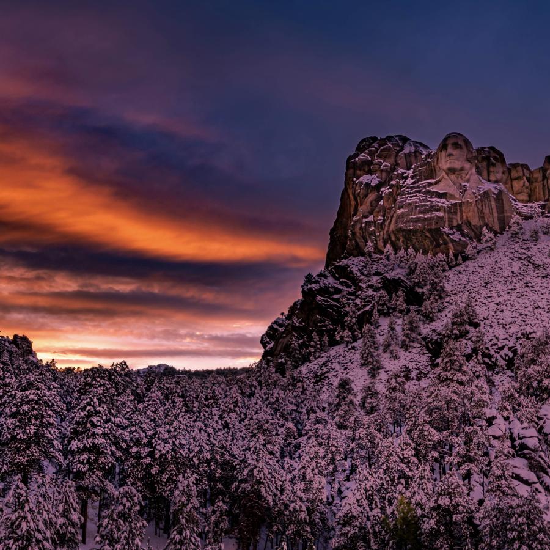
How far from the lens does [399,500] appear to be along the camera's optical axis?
58.3 metres

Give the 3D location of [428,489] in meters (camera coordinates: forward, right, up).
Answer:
(59.97, 16.89, -23.60)

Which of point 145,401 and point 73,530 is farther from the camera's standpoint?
point 145,401

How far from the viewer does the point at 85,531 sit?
173ft

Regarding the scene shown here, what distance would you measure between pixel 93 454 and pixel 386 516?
30.8 meters

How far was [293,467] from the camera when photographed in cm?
7625

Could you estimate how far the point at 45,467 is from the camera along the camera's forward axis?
6662 centimetres

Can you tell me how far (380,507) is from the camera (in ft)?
197

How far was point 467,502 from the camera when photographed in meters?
55.7

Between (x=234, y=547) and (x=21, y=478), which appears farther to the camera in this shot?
(x=234, y=547)

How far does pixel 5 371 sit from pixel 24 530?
47.6 metres

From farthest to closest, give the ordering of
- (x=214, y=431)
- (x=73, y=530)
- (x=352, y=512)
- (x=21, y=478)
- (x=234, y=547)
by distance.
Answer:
(x=214, y=431) → (x=234, y=547) → (x=352, y=512) → (x=21, y=478) → (x=73, y=530)

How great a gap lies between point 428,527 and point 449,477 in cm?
547

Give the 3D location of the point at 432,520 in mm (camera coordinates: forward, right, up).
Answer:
(53625, 15521, -24108)

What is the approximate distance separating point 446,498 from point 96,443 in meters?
34.5

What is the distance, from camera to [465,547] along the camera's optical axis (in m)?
51.2

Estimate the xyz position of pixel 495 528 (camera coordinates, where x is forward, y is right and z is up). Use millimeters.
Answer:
(48875, 19728, -22684)

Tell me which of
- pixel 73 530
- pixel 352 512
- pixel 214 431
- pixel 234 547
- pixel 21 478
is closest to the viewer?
pixel 73 530

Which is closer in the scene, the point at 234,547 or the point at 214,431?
the point at 234,547

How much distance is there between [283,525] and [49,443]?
28226mm

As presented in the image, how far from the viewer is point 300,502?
6072cm

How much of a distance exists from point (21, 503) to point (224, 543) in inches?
1549

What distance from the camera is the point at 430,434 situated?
7381 cm
